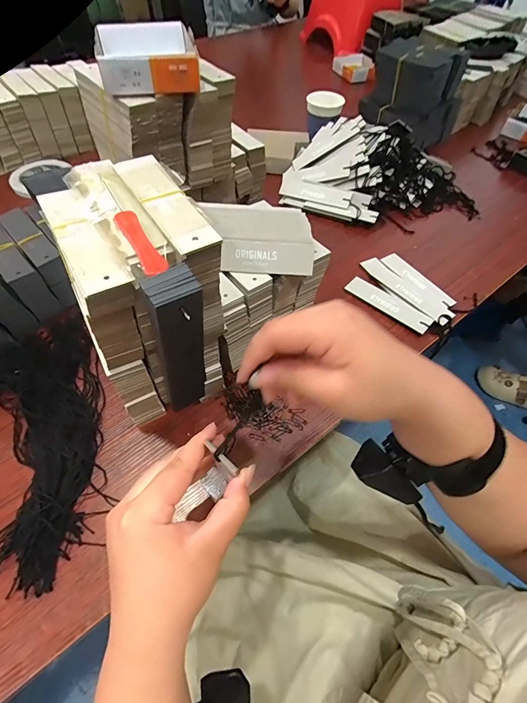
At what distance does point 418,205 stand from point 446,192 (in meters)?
0.079

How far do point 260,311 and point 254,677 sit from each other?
1.259ft

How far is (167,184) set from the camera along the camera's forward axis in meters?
0.271

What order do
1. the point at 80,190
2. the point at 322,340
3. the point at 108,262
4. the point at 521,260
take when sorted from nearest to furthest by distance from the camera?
the point at 322,340 < the point at 108,262 < the point at 80,190 < the point at 521,260

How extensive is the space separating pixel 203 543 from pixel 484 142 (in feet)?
3.262

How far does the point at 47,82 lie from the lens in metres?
0.639

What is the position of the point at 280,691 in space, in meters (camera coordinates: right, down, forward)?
(0.017, 0.335, 0.343)

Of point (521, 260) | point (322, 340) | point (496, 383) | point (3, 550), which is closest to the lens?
point (322, 340)

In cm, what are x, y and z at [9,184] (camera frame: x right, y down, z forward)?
(-45.8, -30.2, 62.6)

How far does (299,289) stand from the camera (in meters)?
0.419

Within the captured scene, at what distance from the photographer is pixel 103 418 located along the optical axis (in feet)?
1.267

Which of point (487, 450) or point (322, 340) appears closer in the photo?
point (322, 340)

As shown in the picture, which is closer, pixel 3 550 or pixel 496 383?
pixel 3 550

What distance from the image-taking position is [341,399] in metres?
0.206

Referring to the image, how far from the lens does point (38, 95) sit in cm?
61.1

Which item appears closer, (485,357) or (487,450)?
(487,450)

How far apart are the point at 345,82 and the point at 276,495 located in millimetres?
1127

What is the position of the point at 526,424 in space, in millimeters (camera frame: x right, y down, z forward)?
(918, 254, 1211)

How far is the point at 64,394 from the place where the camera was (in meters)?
0.385

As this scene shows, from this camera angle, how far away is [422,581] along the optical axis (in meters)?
0.377

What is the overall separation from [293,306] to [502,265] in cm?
37.8

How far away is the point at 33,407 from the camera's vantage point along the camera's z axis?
37.2cm

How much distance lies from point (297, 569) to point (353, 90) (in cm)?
119.7
